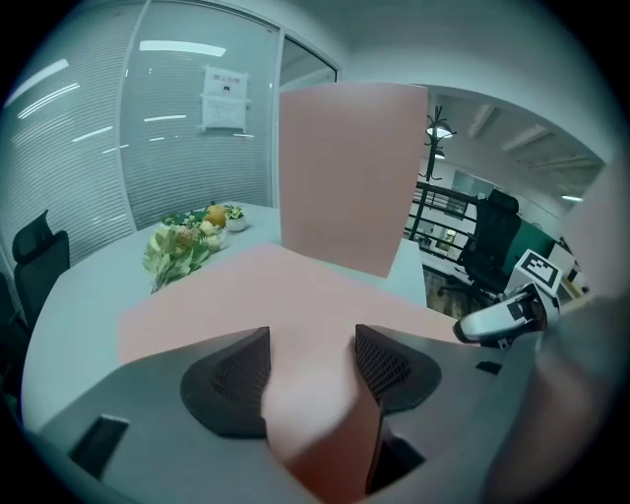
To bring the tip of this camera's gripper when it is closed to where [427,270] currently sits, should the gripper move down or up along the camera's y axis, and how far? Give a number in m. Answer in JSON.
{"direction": "down", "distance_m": 0.131}

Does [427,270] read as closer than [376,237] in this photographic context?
No

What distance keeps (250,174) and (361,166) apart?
1.19m

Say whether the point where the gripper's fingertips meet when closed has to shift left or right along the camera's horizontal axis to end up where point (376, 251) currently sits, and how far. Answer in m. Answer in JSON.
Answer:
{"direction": "right", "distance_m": 0.105}

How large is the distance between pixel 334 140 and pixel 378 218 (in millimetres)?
142

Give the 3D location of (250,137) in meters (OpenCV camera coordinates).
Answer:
(-0.488, -0.924, 0.934)

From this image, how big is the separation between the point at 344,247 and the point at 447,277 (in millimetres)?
1893

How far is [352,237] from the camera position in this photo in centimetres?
26.1

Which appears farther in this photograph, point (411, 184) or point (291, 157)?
point (291, 157)

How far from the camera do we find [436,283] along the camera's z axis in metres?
1.42

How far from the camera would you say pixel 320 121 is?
187mm

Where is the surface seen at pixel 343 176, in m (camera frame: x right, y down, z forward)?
(0.048, -0.126, 0.219)

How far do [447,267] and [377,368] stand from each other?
85.82 inches

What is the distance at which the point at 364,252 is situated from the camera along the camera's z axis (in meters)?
0.26

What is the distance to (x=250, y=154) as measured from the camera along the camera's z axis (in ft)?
3.29

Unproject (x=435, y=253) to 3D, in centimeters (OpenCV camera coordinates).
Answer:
(165.4, -2.5, 168.2)

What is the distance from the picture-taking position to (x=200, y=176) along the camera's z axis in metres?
0.80

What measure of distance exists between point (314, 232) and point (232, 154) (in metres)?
1.11

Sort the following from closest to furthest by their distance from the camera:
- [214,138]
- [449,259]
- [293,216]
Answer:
[293,216], [214,138], [449,259]

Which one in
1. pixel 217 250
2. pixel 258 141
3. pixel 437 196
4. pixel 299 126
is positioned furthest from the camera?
pixel 437 196

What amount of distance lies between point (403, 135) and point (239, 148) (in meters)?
1.21

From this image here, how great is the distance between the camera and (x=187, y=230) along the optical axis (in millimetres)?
267

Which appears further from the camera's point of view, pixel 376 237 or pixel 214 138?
pixel 214 138

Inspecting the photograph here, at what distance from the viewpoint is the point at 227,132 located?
0.79 m

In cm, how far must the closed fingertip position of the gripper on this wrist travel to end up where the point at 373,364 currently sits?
4.8

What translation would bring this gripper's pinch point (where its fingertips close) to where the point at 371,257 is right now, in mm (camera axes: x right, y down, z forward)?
(100, -49, 153)

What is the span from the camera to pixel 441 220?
60.34 inches
